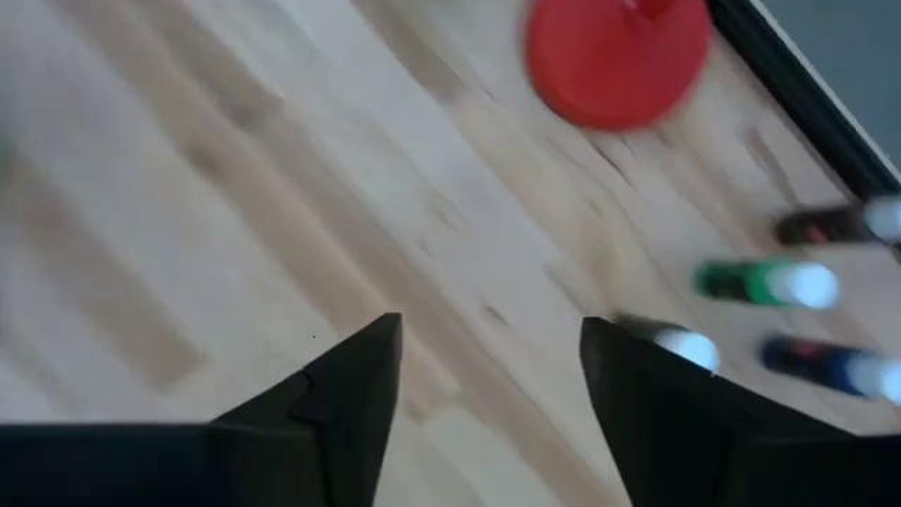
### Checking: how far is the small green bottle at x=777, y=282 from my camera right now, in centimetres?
The estimated depth of the small green bottle at x=777, y=282 from the camera is 29.4cm.

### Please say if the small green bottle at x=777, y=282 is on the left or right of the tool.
With the gripper as reference, the small green bottle at x=777, y=282 sits to the right.

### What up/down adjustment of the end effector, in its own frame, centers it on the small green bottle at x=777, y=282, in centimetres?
The gripper's vertical error to the small green bottle at x=777, y=282, expressed in its own frame, is 6.3cm down.

